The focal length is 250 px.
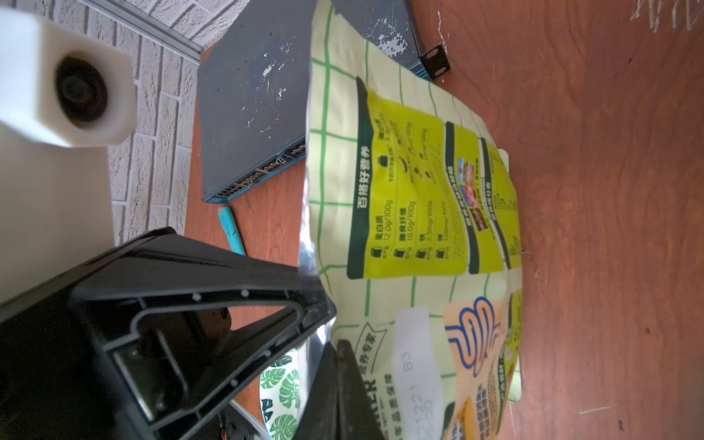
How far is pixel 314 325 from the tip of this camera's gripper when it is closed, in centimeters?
1.6

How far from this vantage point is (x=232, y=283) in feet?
0.304

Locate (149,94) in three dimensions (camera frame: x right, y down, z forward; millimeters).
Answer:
(-486, -289, 631)

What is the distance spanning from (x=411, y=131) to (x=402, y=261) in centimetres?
6.4

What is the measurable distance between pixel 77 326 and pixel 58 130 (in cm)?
5.9

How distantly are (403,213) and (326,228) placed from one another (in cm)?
3.8

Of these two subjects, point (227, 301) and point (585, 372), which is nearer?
point (227, 301)

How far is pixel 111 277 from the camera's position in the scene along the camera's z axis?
8.5 centimetres

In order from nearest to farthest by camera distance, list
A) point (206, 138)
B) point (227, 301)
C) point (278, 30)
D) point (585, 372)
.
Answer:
1. point (227, 301)
2. point (585, 372)
3. point (278, 30)
4. point (206, 138)

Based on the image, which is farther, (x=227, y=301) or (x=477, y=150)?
(x=477, y=150)

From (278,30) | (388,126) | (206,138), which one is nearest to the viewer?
(388,126)

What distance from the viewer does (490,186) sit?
0.175 meters

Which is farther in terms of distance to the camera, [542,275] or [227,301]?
[542,275]

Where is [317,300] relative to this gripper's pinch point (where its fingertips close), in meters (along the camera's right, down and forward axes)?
(-0.010, -0.018, 0.008)

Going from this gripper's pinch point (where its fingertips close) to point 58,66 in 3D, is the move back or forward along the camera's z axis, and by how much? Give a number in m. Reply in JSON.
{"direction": "back", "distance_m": 0.017}

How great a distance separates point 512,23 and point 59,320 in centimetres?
36.1

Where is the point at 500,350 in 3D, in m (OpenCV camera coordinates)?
(0.106, 0.082, 0.162)

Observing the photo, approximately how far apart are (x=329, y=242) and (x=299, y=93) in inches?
12.00

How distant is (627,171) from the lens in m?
0.184

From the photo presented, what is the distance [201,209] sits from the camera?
1.946 feet

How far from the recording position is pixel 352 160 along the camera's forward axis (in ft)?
0.338

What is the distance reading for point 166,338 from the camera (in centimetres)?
9.6

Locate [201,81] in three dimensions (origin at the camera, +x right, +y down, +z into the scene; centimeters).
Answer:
(-30.2, -27.4, 54.2)

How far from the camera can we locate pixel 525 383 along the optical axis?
21.0cm

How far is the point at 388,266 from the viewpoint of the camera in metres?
0.110

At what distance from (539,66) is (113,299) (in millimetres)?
327

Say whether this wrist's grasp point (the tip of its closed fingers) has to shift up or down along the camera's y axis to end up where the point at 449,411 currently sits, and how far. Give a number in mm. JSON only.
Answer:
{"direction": "down", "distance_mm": 38}
